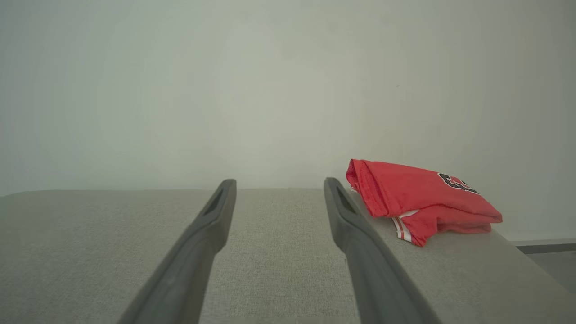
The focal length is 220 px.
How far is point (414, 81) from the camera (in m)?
0.525
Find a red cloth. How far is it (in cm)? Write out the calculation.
Pixel: (430, 204)
Edge pixels: (358, 191), (489, 224)
Apparent span = √((489 - 358)² + (224 - 191)²) = 135 px
True span ≈ 20.5 cm
Distance from the camera = focal length × true span / apparent span = 220 × 20.5 / 135 = 33.4 cm
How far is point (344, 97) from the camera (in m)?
0.544
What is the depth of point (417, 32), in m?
0.487
